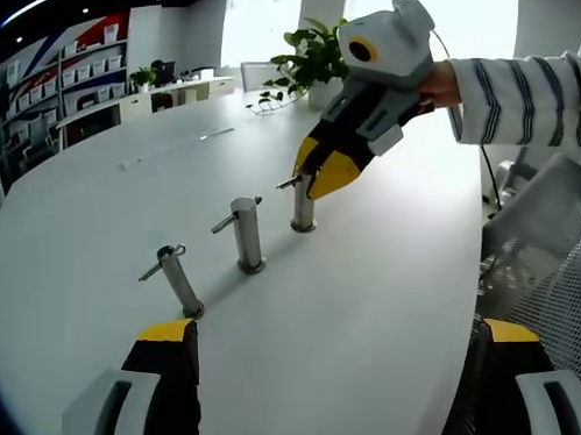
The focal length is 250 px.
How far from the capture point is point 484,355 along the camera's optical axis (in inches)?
2.50

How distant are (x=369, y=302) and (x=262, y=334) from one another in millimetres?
89

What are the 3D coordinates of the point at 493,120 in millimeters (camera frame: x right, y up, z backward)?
(201, 102, -173)

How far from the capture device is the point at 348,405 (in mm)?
117

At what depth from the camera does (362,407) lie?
0.115m

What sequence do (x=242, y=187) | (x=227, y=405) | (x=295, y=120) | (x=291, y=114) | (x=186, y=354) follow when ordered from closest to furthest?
(x=186, y=354), (x=227, y=405), (x=242, y=187), (x=295, y=120), (x=291, y=114)

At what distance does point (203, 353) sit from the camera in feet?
0.486

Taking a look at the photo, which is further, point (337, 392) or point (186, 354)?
point (337, 392)

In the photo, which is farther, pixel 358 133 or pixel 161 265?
pixel 358 133

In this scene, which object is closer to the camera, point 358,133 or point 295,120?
point 358,133

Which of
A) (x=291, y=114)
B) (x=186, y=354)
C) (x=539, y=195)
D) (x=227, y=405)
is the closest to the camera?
(x=186, y=354)

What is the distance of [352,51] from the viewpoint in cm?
17.4

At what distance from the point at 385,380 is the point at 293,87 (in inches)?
32.01

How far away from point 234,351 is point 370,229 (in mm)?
189

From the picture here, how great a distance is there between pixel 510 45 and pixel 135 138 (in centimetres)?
263.7

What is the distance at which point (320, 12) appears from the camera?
207.0 cm

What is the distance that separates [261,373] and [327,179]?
0.160m

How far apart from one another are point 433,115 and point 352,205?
1123mm

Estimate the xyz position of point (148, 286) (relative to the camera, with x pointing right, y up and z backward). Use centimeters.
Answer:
(-13.3, -6.2, -19.2)

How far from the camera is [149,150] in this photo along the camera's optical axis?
0.480 meters

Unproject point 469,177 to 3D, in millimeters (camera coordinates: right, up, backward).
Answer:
(367, 86, -407)

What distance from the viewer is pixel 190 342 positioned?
88mm

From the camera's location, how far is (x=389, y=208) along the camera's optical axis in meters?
0.299
